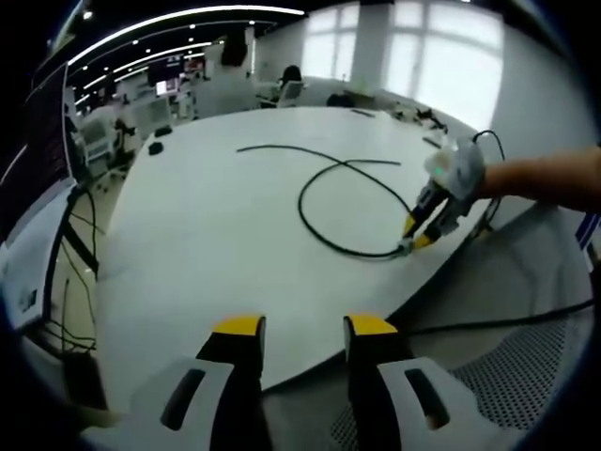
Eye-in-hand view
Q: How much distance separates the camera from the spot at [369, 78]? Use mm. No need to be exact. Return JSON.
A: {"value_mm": 2138}
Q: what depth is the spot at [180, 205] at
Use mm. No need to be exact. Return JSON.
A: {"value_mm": 357}
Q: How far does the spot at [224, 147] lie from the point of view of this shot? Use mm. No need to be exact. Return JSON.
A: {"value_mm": 573}
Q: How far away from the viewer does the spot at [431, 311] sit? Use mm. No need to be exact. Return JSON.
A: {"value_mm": 233}
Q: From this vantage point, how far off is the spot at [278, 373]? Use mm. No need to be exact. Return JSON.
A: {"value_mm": 174}
